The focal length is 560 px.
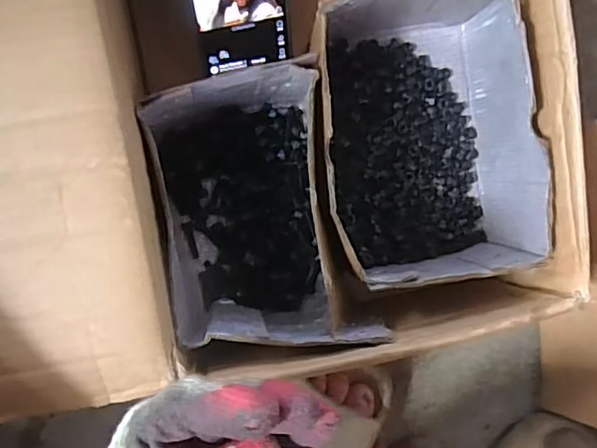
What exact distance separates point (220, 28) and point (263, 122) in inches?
3.15

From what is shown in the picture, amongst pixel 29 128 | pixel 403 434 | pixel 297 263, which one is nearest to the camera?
pixel 29 128

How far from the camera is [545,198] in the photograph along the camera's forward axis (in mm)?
409

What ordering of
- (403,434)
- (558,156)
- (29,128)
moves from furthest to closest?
(403,434) > (558,156) > (29,128)

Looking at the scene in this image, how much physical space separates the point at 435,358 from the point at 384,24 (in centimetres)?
30.3

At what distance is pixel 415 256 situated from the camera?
1.562 ft

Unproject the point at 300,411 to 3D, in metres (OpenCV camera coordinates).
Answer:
(0.001, 0.080, 0.239)

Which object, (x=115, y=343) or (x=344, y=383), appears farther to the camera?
(x=344, y=383)

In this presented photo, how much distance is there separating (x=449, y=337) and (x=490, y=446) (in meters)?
0.222

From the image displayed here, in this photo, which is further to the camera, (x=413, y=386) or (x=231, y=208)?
(x=413, y=386)

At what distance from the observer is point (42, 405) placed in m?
0.350

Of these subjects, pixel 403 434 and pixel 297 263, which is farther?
pixel 403 434

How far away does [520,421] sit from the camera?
53.6 centimetres

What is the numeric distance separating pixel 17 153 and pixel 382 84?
28.3cm

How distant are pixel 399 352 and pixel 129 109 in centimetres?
23.8

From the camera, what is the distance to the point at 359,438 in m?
0.455

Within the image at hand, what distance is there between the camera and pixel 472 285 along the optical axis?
477 mm

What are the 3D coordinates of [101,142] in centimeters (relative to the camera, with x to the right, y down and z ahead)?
(-12.0, -5.0, 34.0)

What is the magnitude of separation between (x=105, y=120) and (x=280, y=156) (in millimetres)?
164

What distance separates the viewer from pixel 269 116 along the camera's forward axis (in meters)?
0.465

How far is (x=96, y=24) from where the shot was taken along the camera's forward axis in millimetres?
333

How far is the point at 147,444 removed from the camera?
0.857 feet

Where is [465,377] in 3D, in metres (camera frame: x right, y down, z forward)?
(0.158, 0.145, 0.531)
